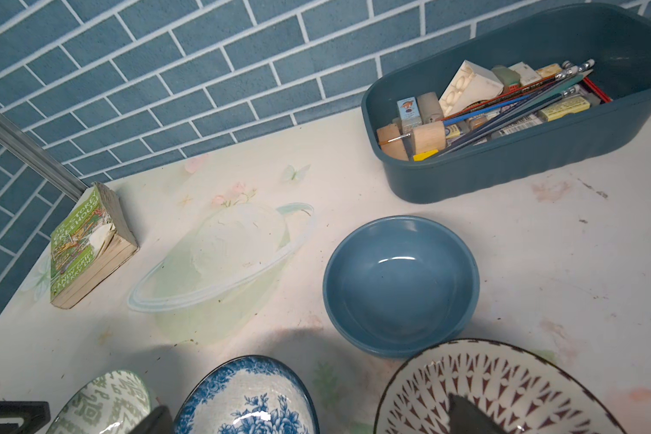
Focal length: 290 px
**Question:** how far is the hand from the blue bowl near (402, 270) at the finger tips
**Answer:** 20.0 centimeters

**Question:** Give the straight-line distance between the white lattice bowl near (517, 387) and the tool tip.
**Answer:** 14.9 centimeters

